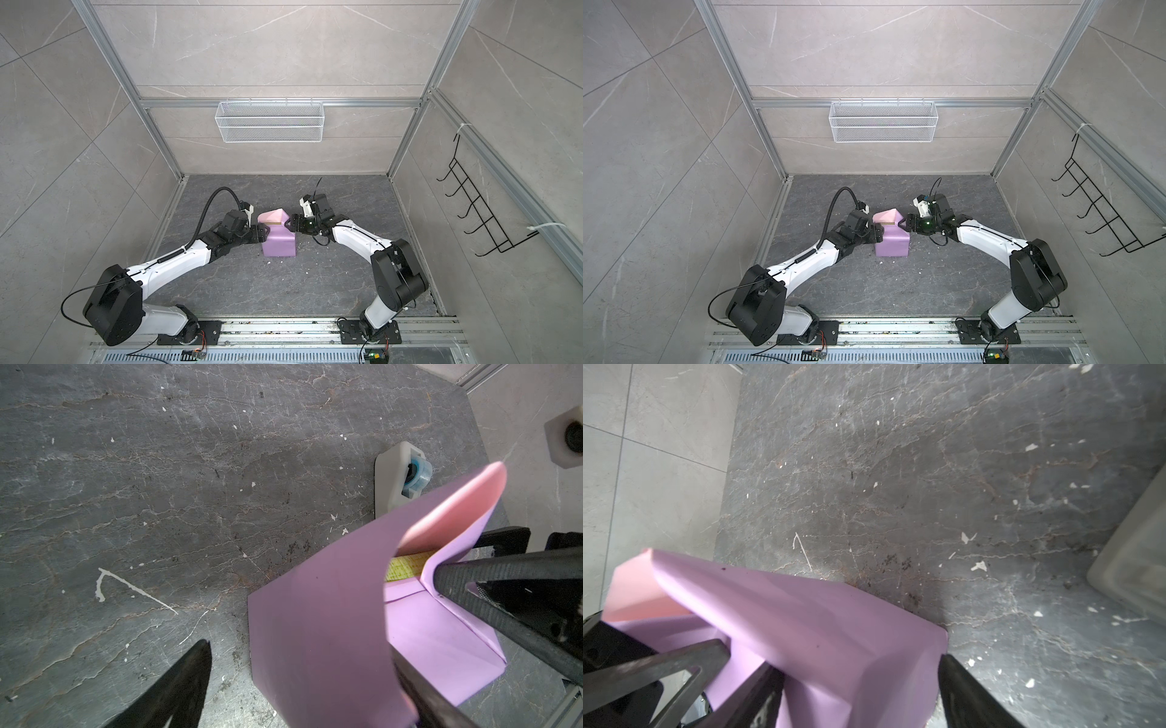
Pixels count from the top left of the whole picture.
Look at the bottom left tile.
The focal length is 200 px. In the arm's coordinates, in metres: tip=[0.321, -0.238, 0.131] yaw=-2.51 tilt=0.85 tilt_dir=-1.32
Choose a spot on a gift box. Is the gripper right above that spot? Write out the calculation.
Gift box: at (407, 568)
Going straight down, the gripper lands at: (241, 628)
Error right in the picture ≈ 0.073 m
Error up in the picture ≈ 0.038 m
Picture right, in the arm's axes = (cos(yaw), sin(yaw)) = (cos(-2.51), sin(-2.51)) = (-0.807, -0.590)
Picture up, in the arm's axes = (-sin(yaw), cos(yaw)) = (0.590, -0.807)
Move = error right × picture right + error up × picture up = 0.073 × (-0.807, -0.590) + 0.038 × (0.590, -0.807) = (-0.036, -0.074) m
New position = tip + move = (0.321, -0.238) + (-0.036, -0.074) = (0.285, -0.312) m
Distance to move = √((-0.036)² + (-0.074)²) = 0.082 m
Lined up (within 0.02 m)? 0.082 ≥ 0.02, so no
